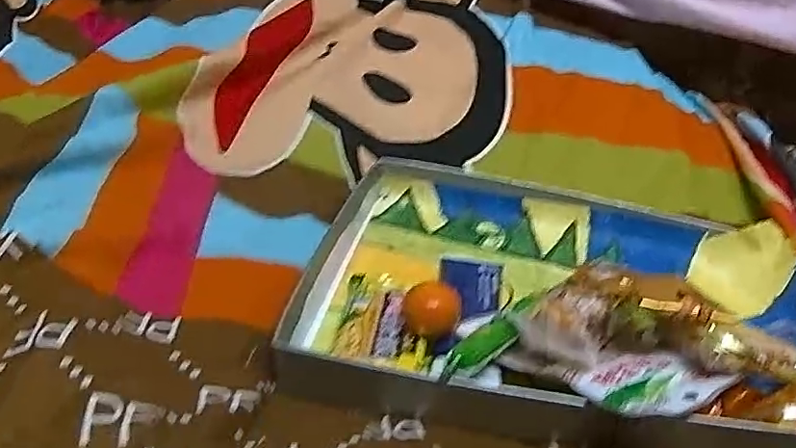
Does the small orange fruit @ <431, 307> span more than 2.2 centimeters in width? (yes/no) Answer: Yes
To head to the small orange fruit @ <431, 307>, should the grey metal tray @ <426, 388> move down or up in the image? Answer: up
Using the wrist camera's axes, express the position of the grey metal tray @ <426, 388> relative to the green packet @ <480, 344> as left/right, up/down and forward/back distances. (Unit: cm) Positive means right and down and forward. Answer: (-2.8, 2.2, -1.2)
